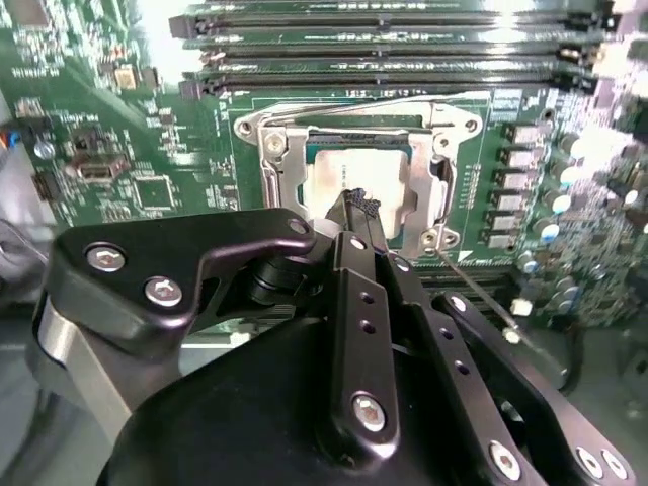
What's the distance from my viewpoint to the cpu cover at (274, 153)? -> 6.5 inches.
Find the distance between the green board at (132, 123) and the camera. -> 6.5 inches.
What's the distance to pixel (482, 66) from the camera position? -> 6.0 inches.
Can you measure the cpu cover at (274, 153) to the green board at (132, 123)? -> 2.4 inches.
